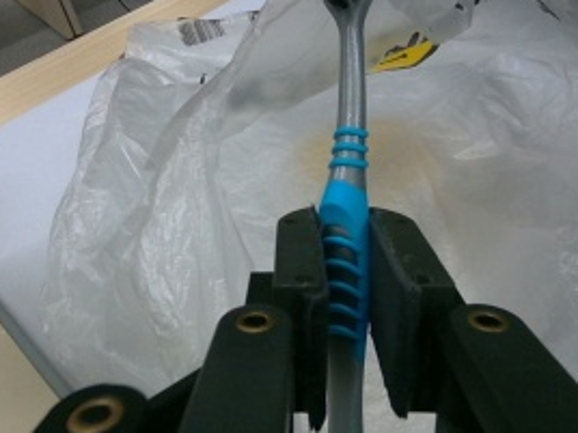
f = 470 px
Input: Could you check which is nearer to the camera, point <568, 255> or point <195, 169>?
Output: Point <195, 169>
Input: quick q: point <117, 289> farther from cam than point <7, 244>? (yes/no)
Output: No
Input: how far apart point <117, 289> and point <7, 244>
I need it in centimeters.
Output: 17.4 cm
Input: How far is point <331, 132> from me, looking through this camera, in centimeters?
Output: 37.3 cm
